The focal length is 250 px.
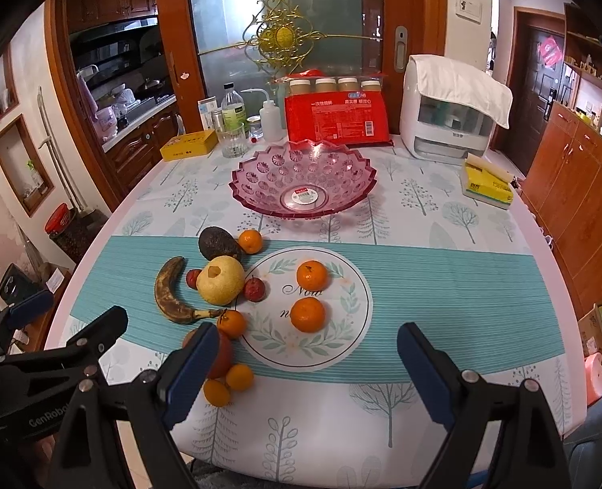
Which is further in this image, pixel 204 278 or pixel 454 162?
pixel 454 162

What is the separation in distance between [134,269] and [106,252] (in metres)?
0.139

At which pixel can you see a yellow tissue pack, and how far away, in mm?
[488,185], 441 mm

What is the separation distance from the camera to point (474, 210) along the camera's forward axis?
1.491 ft

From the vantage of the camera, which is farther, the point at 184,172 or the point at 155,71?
the point at 155,71

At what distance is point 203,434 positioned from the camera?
0.725 feet

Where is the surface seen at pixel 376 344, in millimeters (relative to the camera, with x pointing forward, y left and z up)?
(293, -100, -132)

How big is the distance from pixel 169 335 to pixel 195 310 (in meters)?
0.060

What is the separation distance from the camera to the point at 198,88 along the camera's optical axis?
2.259ft

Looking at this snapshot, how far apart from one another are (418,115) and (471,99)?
5.97 inches

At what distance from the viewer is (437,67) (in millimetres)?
405

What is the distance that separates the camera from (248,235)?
0.391 meters

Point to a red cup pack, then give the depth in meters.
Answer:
(336,115), 0.577 meters

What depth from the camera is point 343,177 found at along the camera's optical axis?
50.3 cm

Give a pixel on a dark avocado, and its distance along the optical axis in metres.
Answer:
(219, 243), 0.369 metres

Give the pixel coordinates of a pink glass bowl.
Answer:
(304, 179)

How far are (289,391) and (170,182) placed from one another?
611 mm

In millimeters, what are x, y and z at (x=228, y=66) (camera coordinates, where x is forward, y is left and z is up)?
(649, 252, 609)

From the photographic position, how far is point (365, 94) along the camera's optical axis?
1.827 ft

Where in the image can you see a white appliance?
[448, 113]

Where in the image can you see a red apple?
(223, 356)

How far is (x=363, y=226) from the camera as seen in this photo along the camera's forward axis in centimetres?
44.0

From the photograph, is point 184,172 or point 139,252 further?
point 184,172
